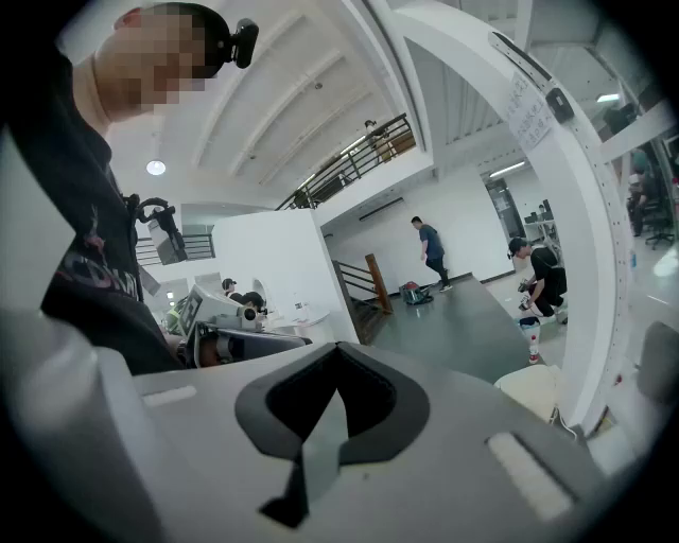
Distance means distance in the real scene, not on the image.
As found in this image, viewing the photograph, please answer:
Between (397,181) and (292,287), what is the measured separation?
8.665ft

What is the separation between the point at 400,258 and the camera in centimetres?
410.1

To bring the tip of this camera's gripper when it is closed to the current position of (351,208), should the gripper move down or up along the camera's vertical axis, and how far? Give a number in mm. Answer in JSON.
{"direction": "up", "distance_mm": 1322}

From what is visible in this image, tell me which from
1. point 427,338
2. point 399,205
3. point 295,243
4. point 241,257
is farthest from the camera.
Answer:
point 399,205

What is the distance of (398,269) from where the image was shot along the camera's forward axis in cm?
416.4

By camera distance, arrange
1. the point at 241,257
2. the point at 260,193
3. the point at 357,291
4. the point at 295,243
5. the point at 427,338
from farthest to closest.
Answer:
the point at 260,193, the point at 357,291, the point at 241,257, the point at 295,243, the point at 427,338

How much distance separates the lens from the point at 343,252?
494.5 cm

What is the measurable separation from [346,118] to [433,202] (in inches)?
169.34

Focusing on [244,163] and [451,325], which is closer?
[451,325]

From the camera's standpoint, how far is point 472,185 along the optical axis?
2905 millimetres

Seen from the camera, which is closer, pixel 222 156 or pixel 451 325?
pixel 451 325

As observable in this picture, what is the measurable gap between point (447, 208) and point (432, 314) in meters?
2.629

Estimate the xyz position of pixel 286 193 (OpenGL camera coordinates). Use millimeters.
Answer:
(-2603, 3622, -7243)

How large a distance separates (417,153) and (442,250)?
216.8 cm

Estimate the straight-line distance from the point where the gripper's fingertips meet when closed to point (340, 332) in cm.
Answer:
202.1

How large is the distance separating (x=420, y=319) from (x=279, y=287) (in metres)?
2.312

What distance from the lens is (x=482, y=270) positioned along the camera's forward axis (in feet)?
10.067

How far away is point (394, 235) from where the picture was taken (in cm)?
410.4

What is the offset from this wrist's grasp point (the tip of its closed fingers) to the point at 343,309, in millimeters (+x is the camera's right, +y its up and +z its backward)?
(45, -468, -1849)

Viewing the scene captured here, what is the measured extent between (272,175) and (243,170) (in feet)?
3.875

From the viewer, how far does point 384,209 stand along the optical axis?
376.2cm

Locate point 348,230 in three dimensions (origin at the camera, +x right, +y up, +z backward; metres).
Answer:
(0.252, 1.109, -4.754)

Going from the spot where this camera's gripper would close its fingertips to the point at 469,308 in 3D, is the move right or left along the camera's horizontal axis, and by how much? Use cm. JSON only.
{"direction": "right", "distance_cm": 189.7}

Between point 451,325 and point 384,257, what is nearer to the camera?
point 451,325

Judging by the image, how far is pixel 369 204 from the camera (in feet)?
13.055

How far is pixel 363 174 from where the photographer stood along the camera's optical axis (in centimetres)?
313.7

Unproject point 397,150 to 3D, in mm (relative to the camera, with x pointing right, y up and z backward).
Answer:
(1167, 2400, -2746)
